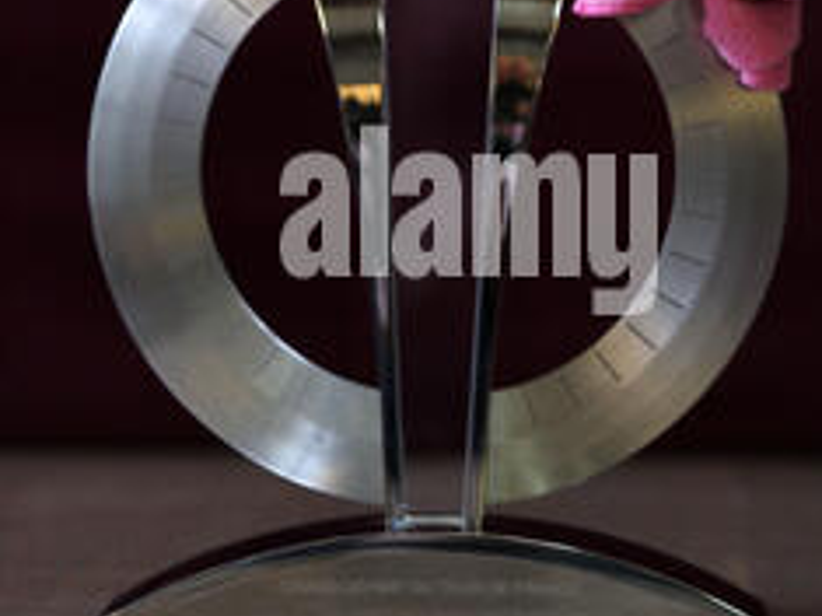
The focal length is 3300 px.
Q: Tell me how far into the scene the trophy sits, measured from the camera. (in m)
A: The camera is 1.4 metres from the trophy.
